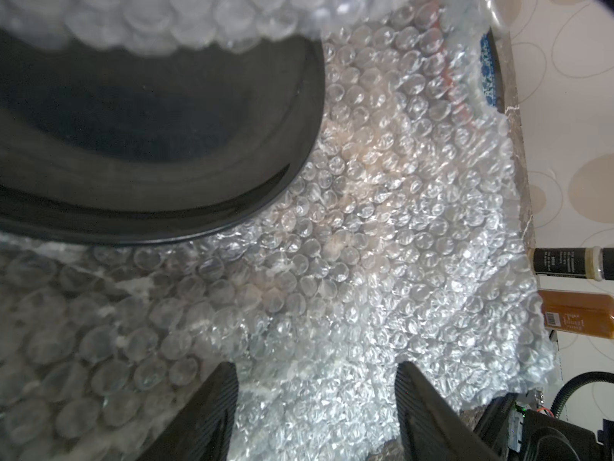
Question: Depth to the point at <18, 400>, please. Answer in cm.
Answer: Depth: 7.1 cm.

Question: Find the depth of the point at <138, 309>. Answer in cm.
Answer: Depth: 8.8 cm.

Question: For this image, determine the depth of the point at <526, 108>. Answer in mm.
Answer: I'd say 470 mm.

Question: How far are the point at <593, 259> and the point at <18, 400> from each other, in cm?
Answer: Close to 48.7 cm.

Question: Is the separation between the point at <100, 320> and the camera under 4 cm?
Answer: no

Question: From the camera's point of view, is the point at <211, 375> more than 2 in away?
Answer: yes

